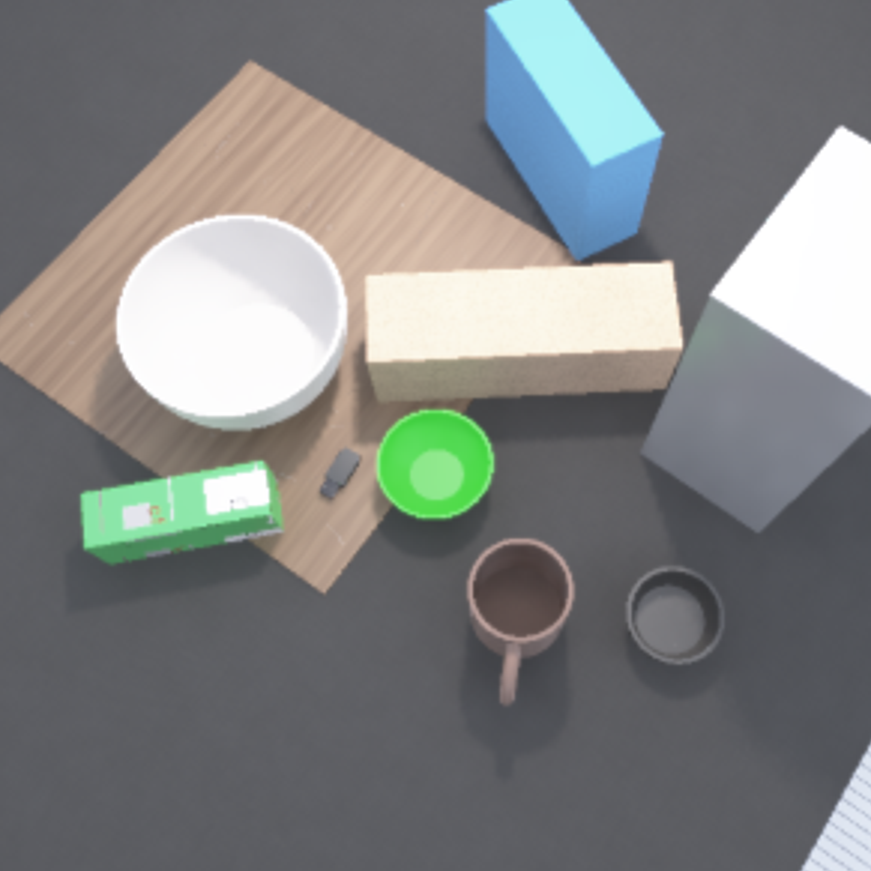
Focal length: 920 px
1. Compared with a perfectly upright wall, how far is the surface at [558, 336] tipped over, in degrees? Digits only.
88
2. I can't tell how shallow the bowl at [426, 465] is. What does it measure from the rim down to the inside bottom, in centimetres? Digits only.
2.6
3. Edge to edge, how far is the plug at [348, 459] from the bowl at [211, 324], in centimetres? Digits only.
4.3
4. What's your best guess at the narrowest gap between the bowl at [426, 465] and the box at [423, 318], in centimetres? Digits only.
2.1
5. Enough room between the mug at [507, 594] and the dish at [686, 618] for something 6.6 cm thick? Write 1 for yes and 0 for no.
0
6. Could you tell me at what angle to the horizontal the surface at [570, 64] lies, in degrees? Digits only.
0
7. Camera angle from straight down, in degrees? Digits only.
22
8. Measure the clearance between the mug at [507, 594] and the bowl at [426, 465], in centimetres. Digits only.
4.2
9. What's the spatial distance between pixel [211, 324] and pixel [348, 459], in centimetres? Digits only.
16.4
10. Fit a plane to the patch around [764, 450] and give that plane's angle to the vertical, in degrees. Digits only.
0
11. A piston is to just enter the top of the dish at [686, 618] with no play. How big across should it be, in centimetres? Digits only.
6.2
